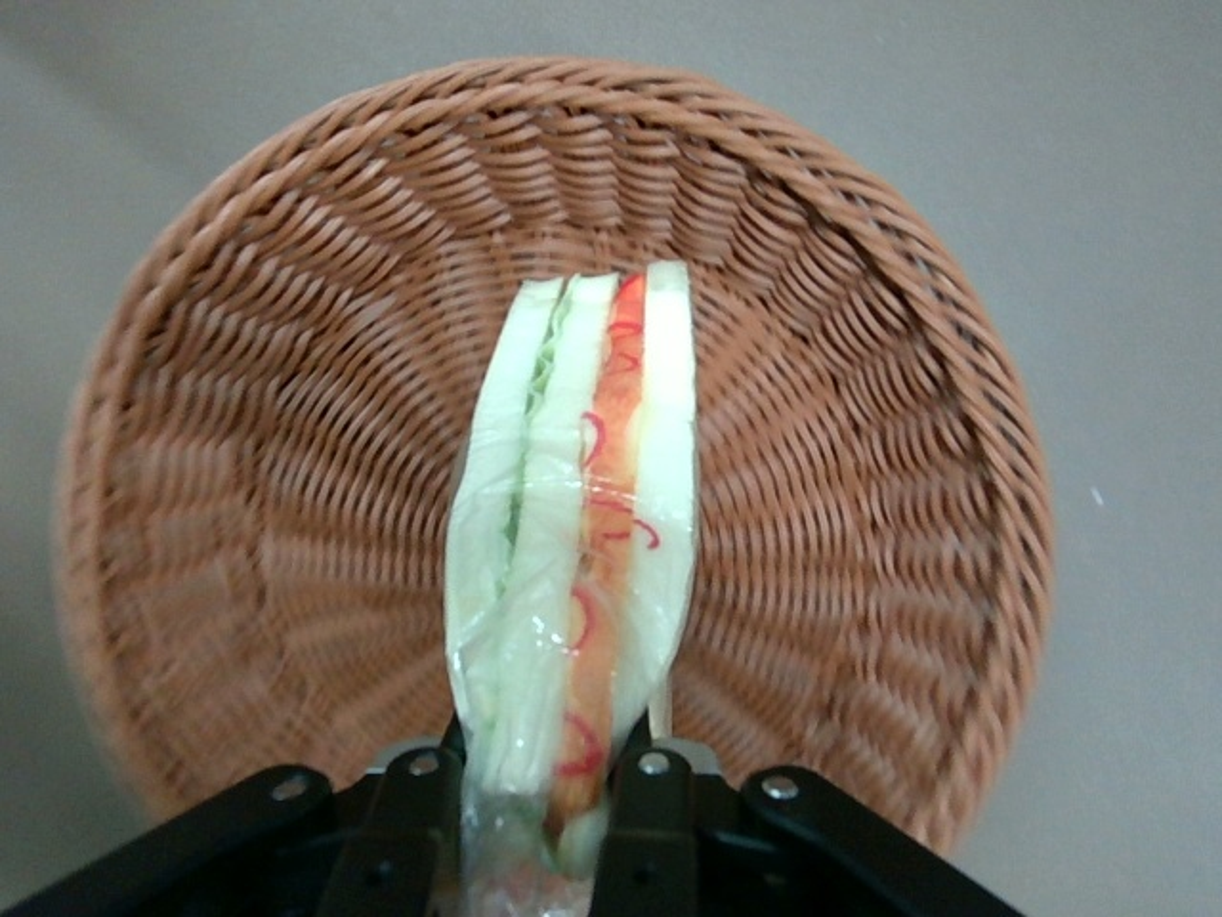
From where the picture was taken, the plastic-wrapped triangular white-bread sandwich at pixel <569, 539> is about 6 in away.
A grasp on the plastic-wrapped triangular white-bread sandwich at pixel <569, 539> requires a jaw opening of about 2 in.
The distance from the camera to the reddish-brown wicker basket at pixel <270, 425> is 10 in.
